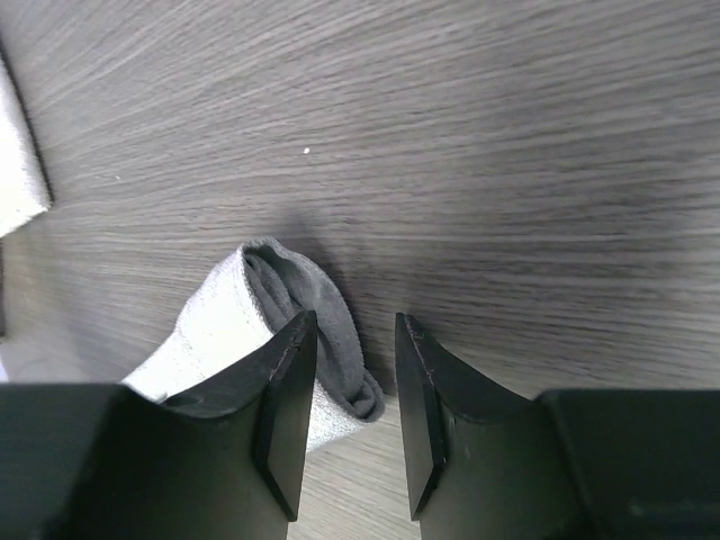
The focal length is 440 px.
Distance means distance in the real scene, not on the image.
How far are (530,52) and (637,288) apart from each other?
0.205 ft

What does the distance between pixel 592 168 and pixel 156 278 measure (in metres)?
0.234

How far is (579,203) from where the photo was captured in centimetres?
10.8

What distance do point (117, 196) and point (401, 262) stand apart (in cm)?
19.9

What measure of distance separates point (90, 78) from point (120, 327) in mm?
166

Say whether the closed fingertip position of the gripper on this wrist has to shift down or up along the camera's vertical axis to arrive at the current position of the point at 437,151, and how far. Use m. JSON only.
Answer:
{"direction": "up", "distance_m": 0.052}

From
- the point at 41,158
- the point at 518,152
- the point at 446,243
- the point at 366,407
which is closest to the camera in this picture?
the point at 518,152

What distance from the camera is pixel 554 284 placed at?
0.117 metres

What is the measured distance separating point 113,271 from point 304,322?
8.82 inches

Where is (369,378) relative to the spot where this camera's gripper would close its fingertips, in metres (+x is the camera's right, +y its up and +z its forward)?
(0.006, -0.023, 0.015)

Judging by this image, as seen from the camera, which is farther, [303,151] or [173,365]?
[173,365]

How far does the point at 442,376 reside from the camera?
89 mm

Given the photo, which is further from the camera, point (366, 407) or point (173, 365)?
point (173, 365)

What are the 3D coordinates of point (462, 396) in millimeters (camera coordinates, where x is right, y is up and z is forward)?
(18, -22, 77)

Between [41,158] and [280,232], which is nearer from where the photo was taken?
[280,232]

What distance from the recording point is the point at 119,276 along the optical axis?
0.949 feet

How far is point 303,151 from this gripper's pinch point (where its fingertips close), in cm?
6.4

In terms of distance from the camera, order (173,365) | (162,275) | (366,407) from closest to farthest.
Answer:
1. (366,407)
2. (173,365)
3. (162,275)

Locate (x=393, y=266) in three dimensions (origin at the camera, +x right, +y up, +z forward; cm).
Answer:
(1.1, 0.1, 14.8)

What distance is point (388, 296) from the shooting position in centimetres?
15.3

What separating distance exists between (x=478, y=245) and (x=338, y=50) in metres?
0.076

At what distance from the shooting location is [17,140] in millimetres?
305

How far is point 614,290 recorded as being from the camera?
4.26 inches

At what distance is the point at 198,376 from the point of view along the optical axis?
0.197 m

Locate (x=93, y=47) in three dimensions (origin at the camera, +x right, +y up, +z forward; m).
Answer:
(-0.141, 0.117, 0.230)

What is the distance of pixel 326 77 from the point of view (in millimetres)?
144

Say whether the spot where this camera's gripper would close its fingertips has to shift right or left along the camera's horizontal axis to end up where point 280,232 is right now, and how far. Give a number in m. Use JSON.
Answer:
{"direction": "left", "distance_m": 0.030}
